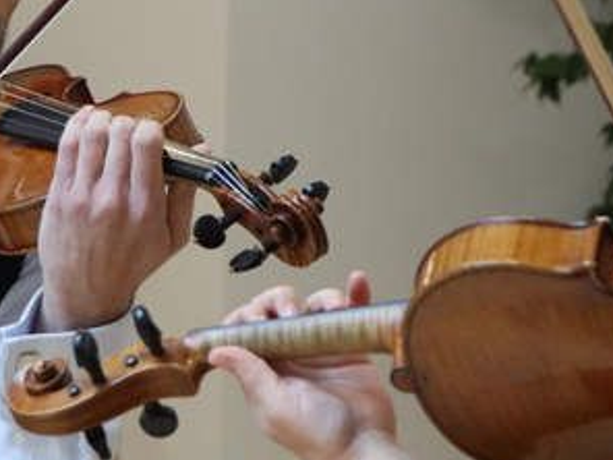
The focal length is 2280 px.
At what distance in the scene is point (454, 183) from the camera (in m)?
4.37

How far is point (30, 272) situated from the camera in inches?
76.4

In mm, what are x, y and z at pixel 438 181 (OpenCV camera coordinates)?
(250, -93, 4347)

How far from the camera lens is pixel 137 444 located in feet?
14.1

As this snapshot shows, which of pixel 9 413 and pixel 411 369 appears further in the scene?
pixel 9 413

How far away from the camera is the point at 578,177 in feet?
14.9

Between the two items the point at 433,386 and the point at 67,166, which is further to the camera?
the point at 67,166

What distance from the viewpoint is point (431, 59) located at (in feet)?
14.2

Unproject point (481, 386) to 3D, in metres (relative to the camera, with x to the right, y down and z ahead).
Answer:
(0.10, 0.09, 1.33)

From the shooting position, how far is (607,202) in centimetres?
444

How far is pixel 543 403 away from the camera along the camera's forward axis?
1.32 meters

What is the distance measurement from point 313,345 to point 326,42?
2819 mm

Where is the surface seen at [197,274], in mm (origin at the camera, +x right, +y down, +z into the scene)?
(-197, 80, 4134)

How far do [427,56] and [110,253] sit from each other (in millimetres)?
2667

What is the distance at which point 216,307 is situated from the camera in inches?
161

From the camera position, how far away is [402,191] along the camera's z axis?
430cm

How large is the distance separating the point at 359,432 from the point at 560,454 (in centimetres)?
12

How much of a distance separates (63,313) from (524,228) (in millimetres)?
534

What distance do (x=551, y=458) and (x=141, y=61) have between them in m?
2.94

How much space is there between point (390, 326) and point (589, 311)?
0.44ft

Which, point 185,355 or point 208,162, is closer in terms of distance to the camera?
point 185,355
